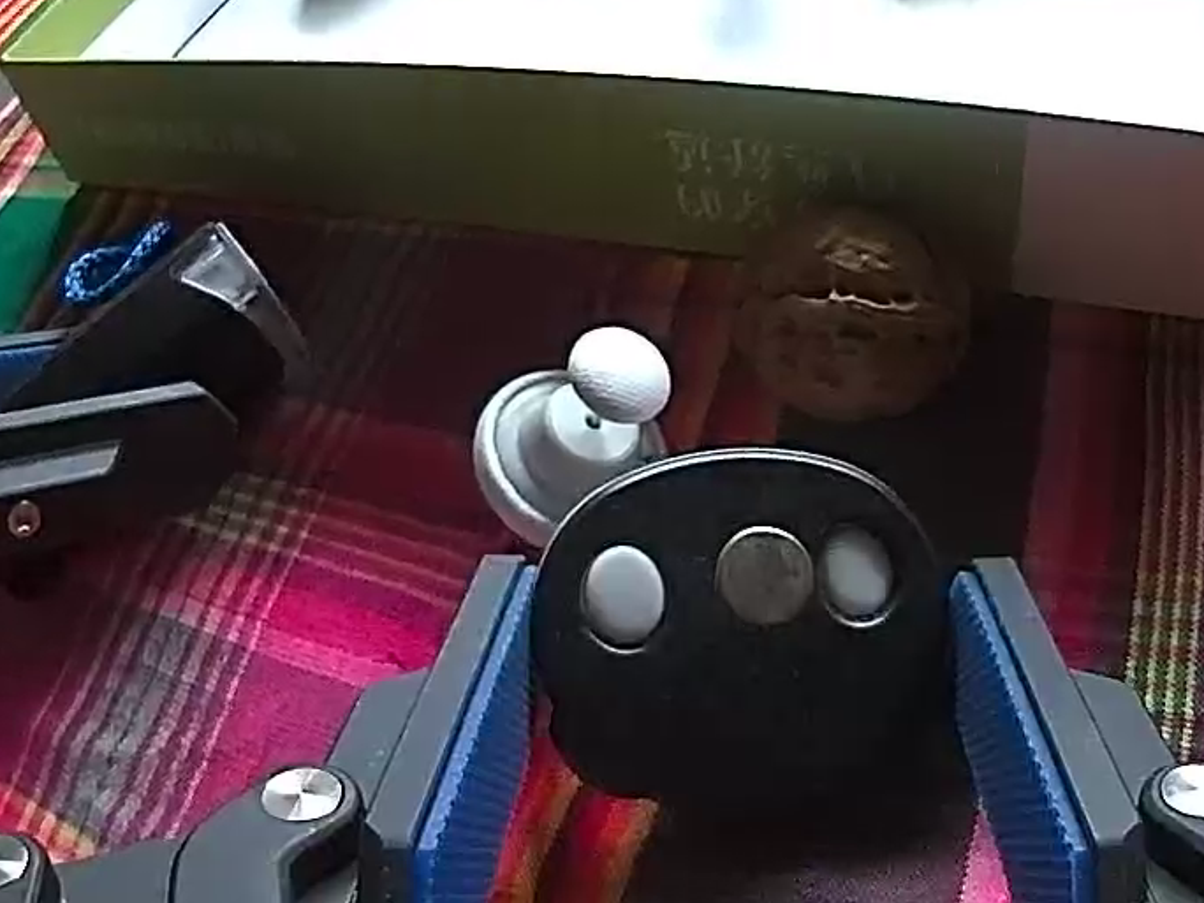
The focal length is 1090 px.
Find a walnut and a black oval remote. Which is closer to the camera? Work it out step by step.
Walnut: at (856, 317), depth ≈ 13.4 cm
Black oval remote: at (747, 648), depth ≈ 11.2 cm
Comparison: 11.2 < 13.4
Answer: black oval remote
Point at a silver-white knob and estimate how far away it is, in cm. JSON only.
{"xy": [553, 437], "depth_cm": 13.2}
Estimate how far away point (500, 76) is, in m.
0.153
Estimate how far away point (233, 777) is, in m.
0.125
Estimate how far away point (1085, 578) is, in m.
0.131
